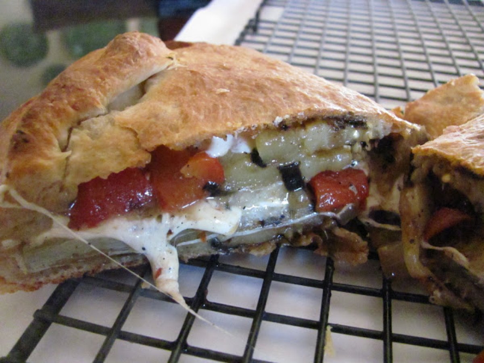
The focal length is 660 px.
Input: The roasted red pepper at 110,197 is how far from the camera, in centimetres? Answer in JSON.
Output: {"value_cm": 20.7}
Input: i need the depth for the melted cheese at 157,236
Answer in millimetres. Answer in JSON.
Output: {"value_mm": 213}
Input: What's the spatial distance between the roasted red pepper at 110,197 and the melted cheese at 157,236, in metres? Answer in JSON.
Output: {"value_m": 0.020}
